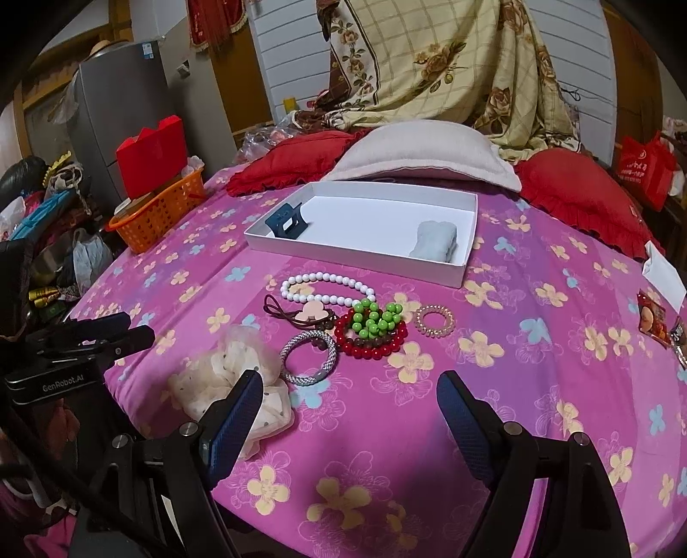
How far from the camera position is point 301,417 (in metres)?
0.212

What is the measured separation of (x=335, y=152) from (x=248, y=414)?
2.103ft

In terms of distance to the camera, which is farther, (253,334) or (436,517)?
(253,334)

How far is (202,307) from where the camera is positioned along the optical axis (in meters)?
0.338

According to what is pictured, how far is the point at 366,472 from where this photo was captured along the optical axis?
0.561 feet

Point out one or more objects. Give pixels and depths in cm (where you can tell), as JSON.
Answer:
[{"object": "cream dotted scrunchie", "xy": [223, 378], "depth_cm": 21.9}, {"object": "gold coil ring", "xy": [434, 320]}, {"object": "grey clip", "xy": [436, 240], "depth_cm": 29.0}, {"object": "white card", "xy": [665, 274]}, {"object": "brown hair tie", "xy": [300, 313]}, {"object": "silver bangle", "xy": [309, 358]}]

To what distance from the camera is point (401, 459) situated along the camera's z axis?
174mm

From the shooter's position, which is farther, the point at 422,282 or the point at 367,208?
the point at 367,208

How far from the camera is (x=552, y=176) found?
1.217 ft

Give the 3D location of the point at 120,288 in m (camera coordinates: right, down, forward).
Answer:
(-0.524, -0.040, 0.450)

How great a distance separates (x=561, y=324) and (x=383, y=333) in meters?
0.204

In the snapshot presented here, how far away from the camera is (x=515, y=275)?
0.920 feet

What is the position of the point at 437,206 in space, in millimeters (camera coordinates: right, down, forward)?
(160, -173, 423)

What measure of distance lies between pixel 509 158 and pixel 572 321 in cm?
79.1

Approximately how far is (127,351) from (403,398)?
225 mm

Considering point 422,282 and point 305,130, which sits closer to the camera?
point 422,282

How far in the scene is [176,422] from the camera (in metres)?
0.218

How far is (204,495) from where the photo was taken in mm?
46
